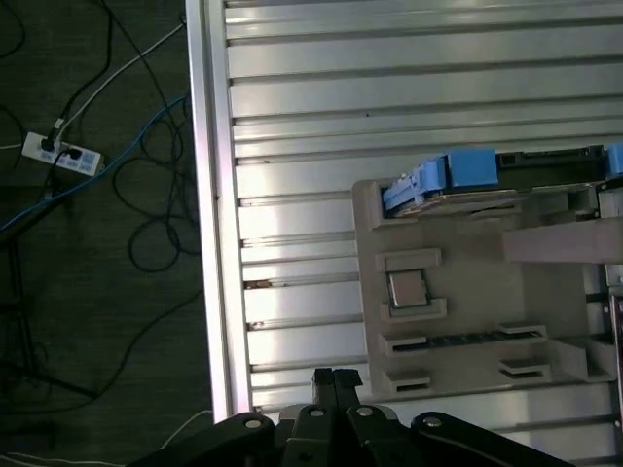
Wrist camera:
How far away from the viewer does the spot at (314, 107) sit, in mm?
Depth: 379mm.
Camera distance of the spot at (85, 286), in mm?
1184mm.
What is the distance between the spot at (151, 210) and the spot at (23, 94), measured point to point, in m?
Somewhere around 0.547m.
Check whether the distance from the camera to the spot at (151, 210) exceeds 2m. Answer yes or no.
no
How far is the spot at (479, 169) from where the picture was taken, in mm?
I'd estimate 217mm.
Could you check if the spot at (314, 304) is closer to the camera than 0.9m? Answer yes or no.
yes
